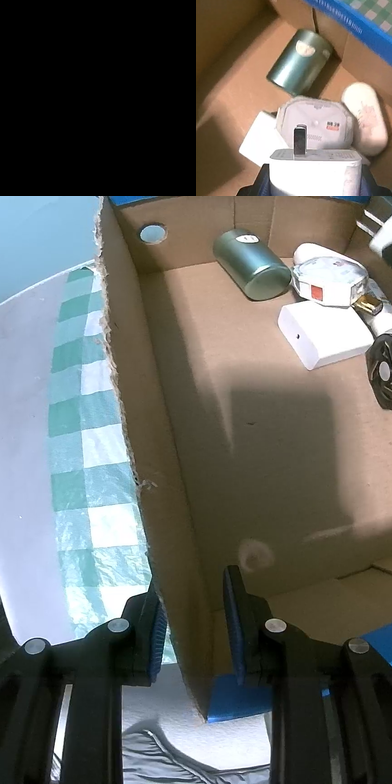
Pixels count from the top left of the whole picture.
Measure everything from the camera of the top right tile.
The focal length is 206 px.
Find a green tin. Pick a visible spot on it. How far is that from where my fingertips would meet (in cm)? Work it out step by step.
Where the fingertips would meet: pixel (317, 174), depth ≈ 12.9 cm
Green tin: pixel (299, 62), depth ≈ 17.8 cm
Forward = object depth - fingertip depth = 17.8 - 12.9 = 4.9 cm
Right of the fingertips ≈ -1.5 cm
Down from the fingertips ≈ -8.6 cm
Distance = √(forward² + right² + down²) = √(4.9² + (-1.5)² + (-8.6)²) = 10.0 cm
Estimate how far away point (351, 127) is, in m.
0.171
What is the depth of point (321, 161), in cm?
10.0
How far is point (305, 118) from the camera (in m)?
0.169
